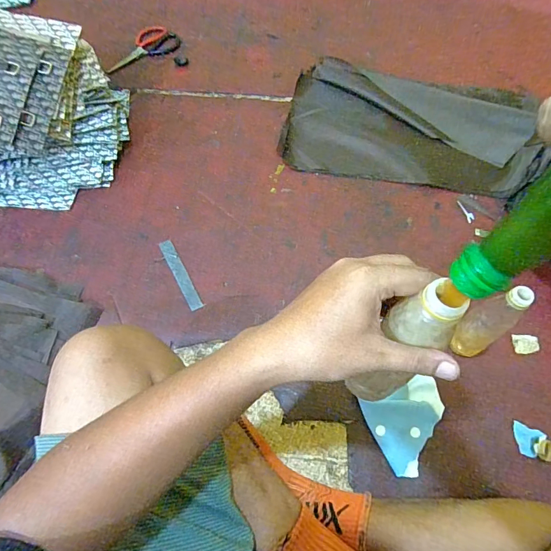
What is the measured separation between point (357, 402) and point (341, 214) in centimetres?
38.8

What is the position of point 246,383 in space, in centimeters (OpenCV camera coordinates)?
(-2.0, 7.3, 26.6)

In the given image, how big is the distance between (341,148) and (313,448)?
25.86 inches

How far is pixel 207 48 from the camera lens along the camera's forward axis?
1128 mm

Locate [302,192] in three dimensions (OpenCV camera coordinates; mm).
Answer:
(60, -182, 858)

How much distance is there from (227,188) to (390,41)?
0.687 m

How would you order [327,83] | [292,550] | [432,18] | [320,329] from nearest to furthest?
1. [320,329]
2. [292,550]
3. [327,83]
4. [432,18]

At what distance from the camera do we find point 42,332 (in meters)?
0.658

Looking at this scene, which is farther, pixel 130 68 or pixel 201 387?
pixel 130 68

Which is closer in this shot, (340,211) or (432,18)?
(340,211)

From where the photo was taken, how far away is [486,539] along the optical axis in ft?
1.444

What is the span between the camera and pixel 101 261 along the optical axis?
0.754 meters

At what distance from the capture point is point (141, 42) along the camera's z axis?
108.9 cm

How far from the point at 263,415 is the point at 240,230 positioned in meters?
0.362

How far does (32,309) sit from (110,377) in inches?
14.65

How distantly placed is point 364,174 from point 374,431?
0.548 metres

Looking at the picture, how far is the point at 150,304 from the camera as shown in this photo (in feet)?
2.316

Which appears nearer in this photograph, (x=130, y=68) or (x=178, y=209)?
(x=178, y=209)

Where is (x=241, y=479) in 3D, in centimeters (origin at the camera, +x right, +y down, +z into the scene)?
(-4.1, 24.0, 46.1)

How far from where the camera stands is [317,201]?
2.777 feet

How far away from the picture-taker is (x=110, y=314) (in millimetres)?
698

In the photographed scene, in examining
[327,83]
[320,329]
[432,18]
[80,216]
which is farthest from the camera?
[432,18]

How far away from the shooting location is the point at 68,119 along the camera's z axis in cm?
78.9
